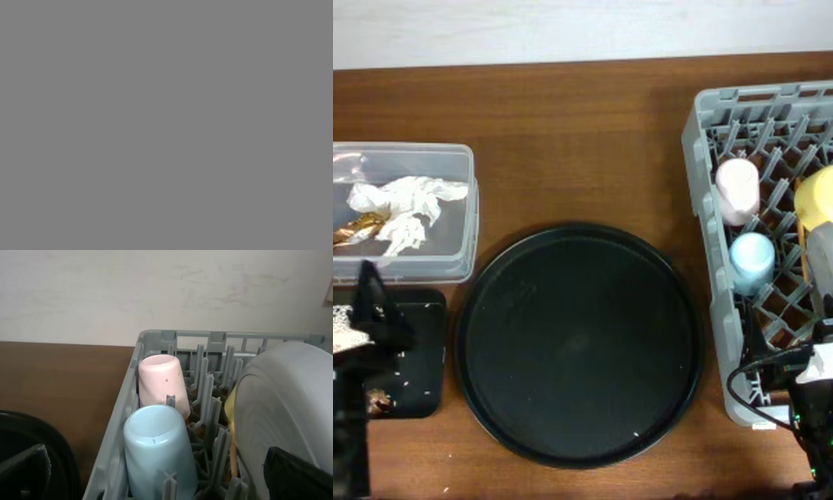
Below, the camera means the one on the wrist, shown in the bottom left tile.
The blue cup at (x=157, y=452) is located 3.8 inches from the end effector's fingertips.
